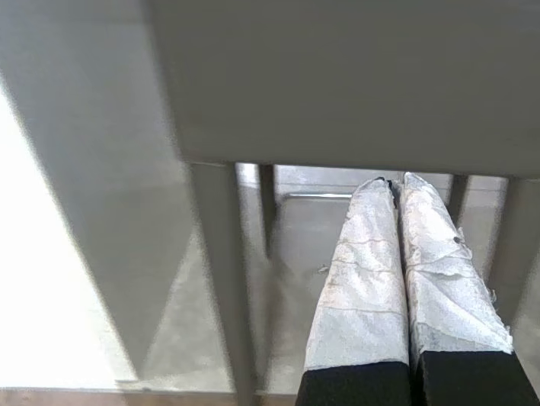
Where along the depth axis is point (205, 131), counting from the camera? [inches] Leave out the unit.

18.3

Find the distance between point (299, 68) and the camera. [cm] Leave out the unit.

40.7

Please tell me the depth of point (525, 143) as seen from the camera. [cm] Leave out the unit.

41.4

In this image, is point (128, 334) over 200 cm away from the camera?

no

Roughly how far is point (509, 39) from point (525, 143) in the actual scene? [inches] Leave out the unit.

3.9

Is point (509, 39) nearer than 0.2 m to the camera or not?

no

